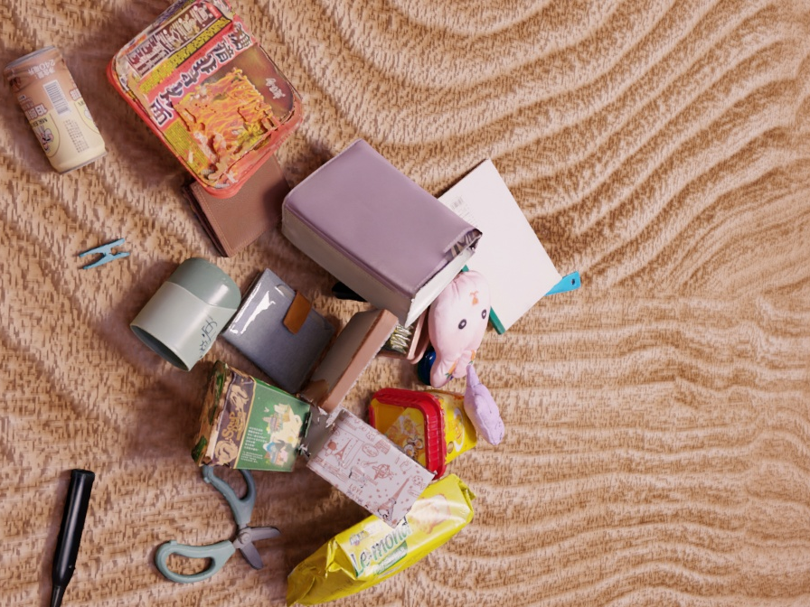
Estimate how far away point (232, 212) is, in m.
0.95
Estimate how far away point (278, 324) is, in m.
0.99
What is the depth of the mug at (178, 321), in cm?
92.8
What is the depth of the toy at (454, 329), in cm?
110.3
